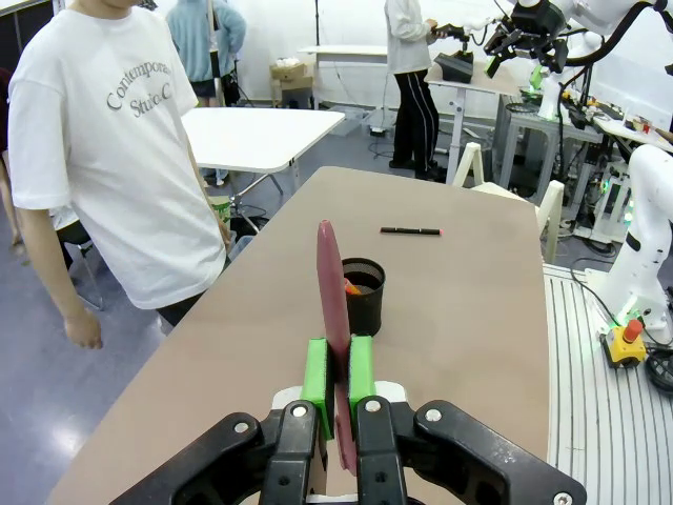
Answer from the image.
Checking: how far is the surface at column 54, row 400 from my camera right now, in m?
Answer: 1.422
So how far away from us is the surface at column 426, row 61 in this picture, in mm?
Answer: 2324
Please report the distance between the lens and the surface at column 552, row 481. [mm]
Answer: 68
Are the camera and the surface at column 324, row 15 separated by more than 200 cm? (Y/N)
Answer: Y
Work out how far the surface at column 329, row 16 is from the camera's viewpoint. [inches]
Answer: 141.3
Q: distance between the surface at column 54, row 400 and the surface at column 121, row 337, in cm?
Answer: 51.5
